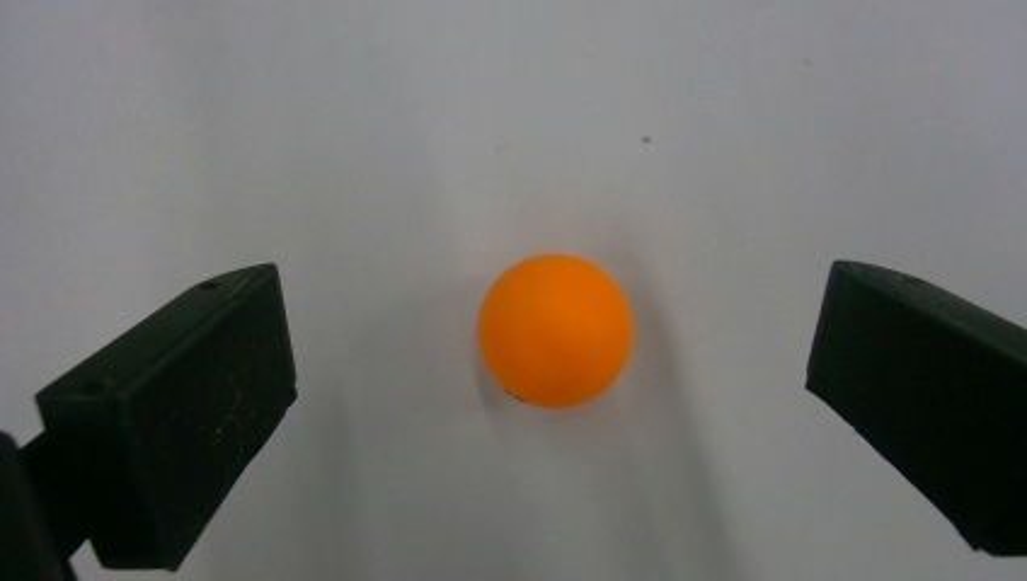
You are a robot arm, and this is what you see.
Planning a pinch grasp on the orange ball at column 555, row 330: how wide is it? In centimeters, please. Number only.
3.8
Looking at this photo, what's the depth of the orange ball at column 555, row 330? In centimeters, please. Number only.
12.3
